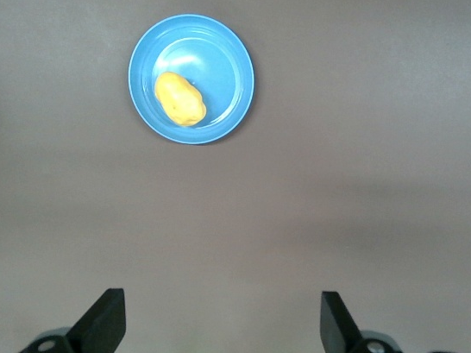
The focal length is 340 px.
**A stop to keep the potato at pixel (180, 98) from being dragged toward the gripper should go on which side of the potato at pixel (180, 98), left or right, in the camera's view?**
right

**To measure how far the potato at pixel (180, 98) is from the gripper, holding the tape's zero end at the gripper, which way would the tape run as seen from the camera, left or right?**
left

